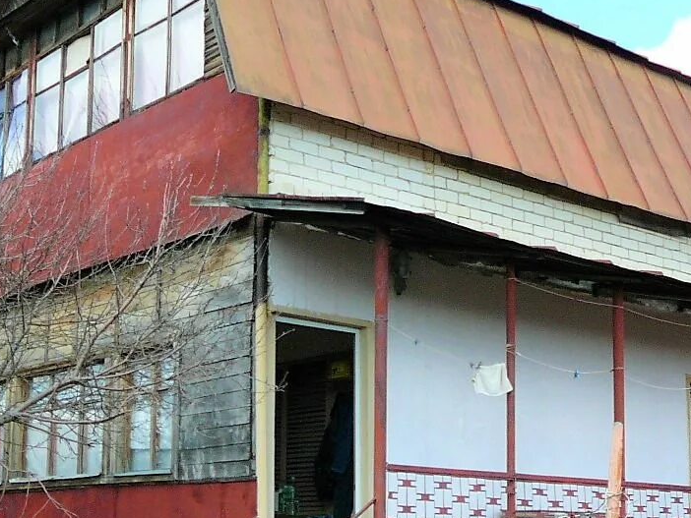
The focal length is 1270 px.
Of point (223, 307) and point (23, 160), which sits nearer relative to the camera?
point (223, 307)

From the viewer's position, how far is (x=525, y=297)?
38.5 feet

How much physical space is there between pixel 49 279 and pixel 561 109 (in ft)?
17.7

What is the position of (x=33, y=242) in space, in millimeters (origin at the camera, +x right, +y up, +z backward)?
(-2752, 147, -11274)

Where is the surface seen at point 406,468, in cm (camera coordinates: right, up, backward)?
(42, -145, -880)

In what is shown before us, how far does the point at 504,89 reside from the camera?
40.8 ft

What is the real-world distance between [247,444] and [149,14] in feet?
15.4

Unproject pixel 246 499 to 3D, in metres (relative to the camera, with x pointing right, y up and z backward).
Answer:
(-0.75, -1.83, -9.61)

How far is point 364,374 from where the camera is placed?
1036cm

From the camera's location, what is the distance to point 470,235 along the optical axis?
367 inches

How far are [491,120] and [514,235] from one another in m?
1.10

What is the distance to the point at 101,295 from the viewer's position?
38.9 feet

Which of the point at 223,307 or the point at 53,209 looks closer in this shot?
the point at 223,307

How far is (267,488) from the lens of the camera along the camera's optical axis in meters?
9.58

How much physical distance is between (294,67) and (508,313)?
2.64 metres

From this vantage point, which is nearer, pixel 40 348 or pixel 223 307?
pixel 223 307

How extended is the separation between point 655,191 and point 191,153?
200 inches

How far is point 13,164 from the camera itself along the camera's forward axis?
14.0 meters

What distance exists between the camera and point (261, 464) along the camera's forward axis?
9602mm

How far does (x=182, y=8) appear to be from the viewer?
11.8 meters

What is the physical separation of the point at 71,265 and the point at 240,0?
121 inches
